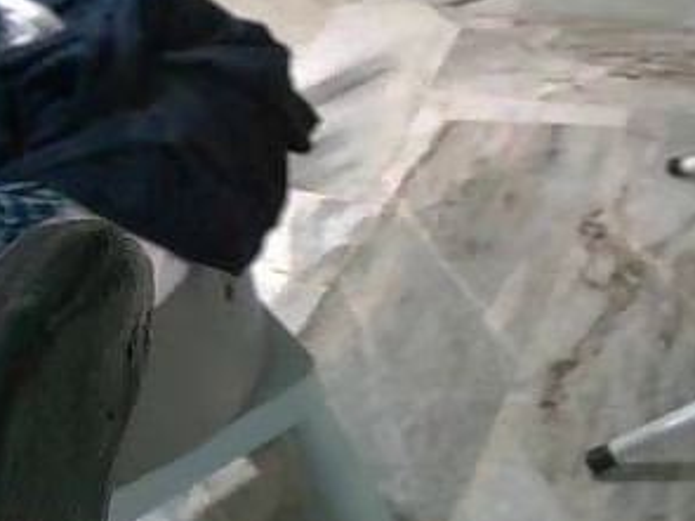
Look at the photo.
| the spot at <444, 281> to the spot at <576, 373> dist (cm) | 25 |
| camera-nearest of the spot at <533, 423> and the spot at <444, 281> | spot at <533, 423> |
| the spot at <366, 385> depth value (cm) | 120 |
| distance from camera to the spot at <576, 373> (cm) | 115 |
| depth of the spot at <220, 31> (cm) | 66 |
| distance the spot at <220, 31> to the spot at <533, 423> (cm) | 64 |
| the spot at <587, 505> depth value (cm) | 101 |
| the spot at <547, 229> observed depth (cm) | 136 |
